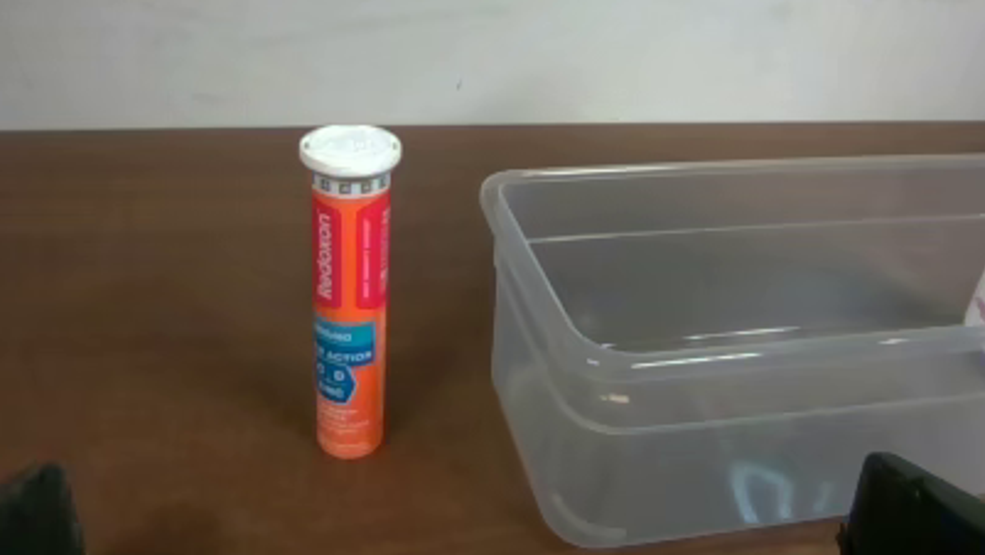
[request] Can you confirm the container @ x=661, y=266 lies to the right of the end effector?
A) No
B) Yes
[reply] B) Yes
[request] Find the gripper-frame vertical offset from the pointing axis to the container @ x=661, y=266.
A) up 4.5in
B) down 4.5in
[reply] B) down 4.5in
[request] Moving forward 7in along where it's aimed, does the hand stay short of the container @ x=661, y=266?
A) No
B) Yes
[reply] B) Yes
